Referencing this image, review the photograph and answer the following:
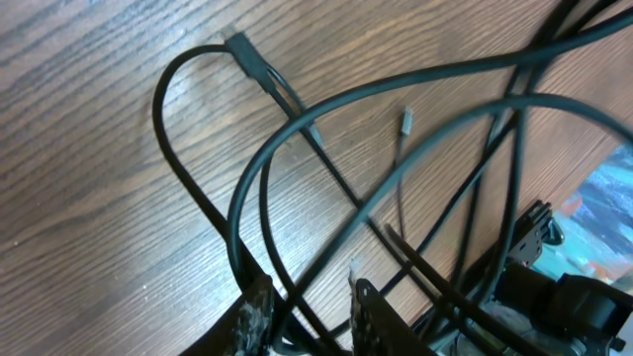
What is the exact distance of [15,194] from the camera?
0.667 ft

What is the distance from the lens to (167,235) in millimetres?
255

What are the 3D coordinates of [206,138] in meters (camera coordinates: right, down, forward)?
(-0.087, -0.031, 0.252)

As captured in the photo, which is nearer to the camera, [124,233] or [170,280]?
[124,233]

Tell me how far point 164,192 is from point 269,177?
0.086 meters

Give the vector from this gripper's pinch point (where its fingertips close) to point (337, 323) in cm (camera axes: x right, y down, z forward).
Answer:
(2.4, 13.5, 27.7)

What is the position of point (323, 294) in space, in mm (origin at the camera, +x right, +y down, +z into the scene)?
(7, 126, 351)

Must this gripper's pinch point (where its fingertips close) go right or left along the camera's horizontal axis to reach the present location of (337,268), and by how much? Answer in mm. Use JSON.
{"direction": "right", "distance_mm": 23}

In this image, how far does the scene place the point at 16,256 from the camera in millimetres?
211

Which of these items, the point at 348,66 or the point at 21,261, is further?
the point at 348,66

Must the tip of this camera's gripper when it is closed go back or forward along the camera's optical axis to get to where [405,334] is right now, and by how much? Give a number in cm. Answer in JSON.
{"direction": "back", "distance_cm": 3.4}

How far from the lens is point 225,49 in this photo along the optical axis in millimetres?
243

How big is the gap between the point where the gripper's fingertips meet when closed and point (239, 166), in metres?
0.192

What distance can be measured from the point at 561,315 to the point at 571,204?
814mm

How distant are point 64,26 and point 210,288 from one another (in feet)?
0.719

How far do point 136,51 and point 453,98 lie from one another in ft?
1.060

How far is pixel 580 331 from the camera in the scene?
0.340 m

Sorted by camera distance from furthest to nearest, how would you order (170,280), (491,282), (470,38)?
(491,282)
(470,38)
(170,280)

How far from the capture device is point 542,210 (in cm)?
51.0

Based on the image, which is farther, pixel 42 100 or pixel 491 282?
pixel 491 282

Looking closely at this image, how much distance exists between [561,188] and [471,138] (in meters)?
0.284

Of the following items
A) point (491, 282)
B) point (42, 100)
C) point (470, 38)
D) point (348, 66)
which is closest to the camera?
point (42, 100)

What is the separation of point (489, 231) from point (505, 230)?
2.9cm

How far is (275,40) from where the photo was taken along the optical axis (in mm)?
259

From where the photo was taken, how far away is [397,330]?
63 mm

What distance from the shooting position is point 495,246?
49.3cm

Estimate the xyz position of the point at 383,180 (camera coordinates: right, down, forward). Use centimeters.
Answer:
(7.2, 0.2, 35.2)
